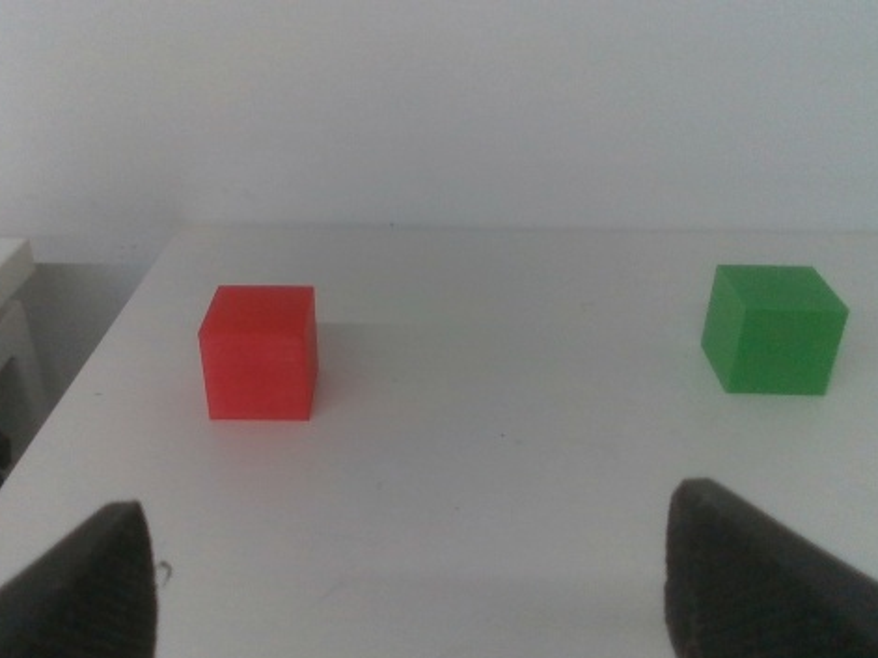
Q1. Let me know whether the green cube at (774,327) exceeds 6 in in width.
A1. no

Q2. Estimate depth: the red cube at (260,351).
A2. 15.8 in

